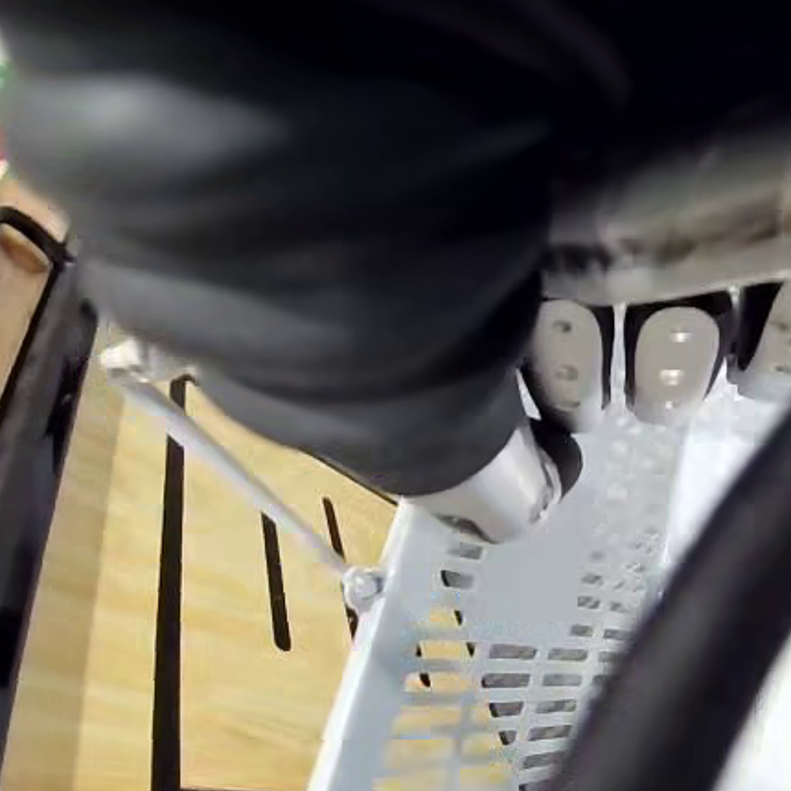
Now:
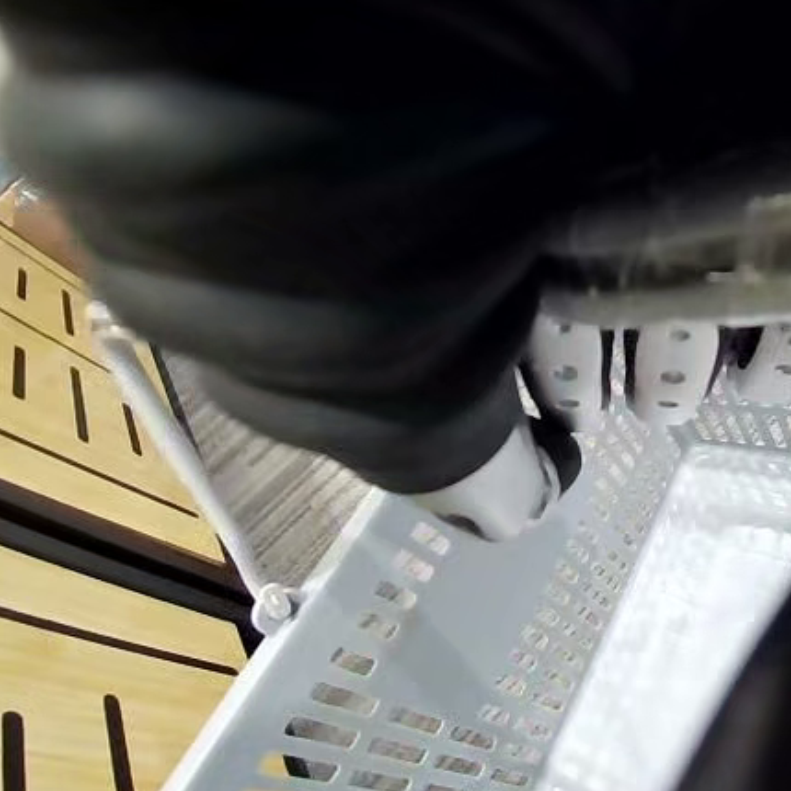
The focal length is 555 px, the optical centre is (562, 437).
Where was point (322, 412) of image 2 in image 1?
on the gripper
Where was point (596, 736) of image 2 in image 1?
hidden
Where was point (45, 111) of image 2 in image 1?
on the gripper
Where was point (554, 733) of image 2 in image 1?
hidden
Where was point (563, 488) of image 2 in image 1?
on the gripper
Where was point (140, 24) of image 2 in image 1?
on the gripper
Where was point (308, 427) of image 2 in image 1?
on the gripper
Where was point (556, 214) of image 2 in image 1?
on the gripper
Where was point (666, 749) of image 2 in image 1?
out of view
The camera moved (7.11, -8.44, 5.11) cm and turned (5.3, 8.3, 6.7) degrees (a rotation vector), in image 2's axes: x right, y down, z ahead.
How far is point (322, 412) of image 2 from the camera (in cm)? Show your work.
In image 1: it moves with the camera, so can't triangulate
Depth by eye ~ 7.0 cm
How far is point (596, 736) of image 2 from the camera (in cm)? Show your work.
In image 1: hidden, so can't triangulate
Depth by eye ~ 30.9 cm
